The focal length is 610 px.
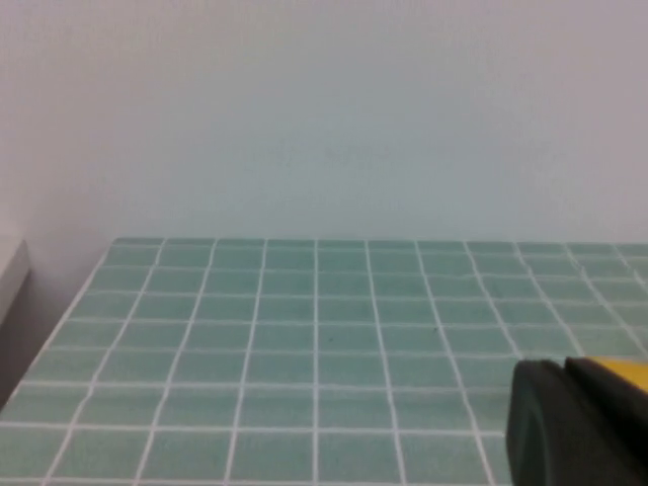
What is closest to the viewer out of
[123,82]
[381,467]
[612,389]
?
[612,389]

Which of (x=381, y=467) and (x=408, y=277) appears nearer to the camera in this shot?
(x=381, y=467)

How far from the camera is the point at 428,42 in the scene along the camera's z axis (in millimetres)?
466

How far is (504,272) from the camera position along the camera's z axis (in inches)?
20.64

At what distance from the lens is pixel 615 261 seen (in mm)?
545

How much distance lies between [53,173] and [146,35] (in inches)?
5.56

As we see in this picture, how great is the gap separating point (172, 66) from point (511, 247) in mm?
333

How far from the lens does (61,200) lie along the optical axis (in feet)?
1.70

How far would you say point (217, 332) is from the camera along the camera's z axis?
43.7 centimetres

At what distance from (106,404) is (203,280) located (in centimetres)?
14.8

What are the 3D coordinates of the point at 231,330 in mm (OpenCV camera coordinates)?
(-64, 57, 441)

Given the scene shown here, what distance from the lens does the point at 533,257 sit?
54.8 cm

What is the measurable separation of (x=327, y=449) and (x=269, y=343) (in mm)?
100

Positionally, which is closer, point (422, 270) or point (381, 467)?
point (381, 467)

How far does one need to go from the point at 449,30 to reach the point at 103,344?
1.112ft

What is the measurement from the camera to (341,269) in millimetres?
520

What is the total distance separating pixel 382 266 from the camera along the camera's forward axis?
0.53 metres

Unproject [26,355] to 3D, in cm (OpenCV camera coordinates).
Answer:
(-28.3, 10.1, 59.4)

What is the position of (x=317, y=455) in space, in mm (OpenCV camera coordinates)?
(-2, 115, 345)

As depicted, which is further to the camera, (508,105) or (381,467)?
(508,105)

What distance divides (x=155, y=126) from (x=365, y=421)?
28.4 centimetres

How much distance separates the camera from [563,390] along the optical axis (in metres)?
0.10

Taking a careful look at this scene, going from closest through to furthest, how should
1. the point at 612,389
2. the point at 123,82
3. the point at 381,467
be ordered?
the point at 612,389 → the point at 381,467 → the point at 123,82
